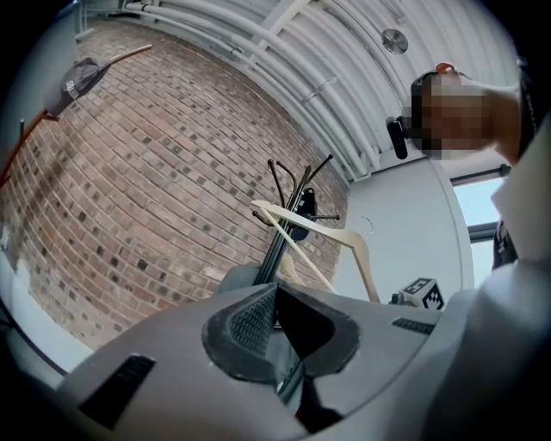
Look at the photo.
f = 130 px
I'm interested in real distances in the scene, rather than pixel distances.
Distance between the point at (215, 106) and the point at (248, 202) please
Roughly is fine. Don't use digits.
Six hundred ninety-one millimetres.

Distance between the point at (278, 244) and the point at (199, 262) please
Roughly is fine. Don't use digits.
Three hundred eighty-seven millimetres.

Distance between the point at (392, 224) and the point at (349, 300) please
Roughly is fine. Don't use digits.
One thousand four hundred four millimetres.

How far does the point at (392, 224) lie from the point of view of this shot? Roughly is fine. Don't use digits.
Nine hundred ninety-eight millimetres.

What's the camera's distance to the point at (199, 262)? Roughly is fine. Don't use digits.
Five hundred thirty-three millimetres.

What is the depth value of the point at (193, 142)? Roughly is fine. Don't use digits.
Five hundred sixty-one millimetres.

